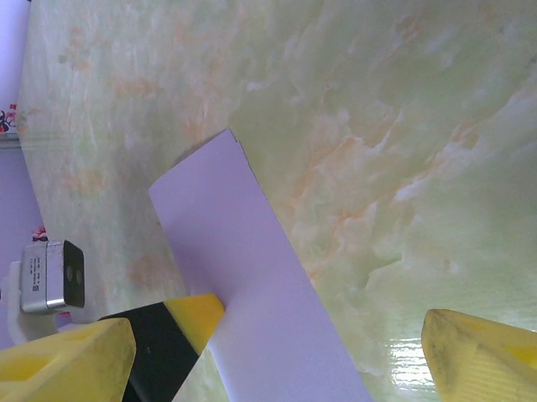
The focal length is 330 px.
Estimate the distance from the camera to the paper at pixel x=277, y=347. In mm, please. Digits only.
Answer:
218
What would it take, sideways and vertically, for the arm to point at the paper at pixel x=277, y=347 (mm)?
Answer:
right by 3; down by 108
